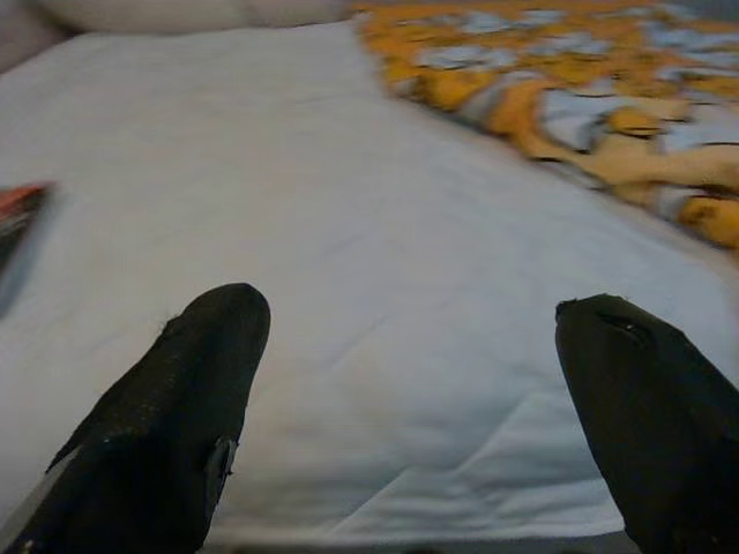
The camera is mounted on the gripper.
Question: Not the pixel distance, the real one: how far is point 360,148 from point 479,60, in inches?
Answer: I'd say 15.8 in.

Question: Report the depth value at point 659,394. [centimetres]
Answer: Roughly 6.8 cm.

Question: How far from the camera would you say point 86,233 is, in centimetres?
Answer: 46.8 cm.

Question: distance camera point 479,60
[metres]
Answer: It's about 0.856 m away.

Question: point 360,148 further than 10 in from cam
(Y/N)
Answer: Y

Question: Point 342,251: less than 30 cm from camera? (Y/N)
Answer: N

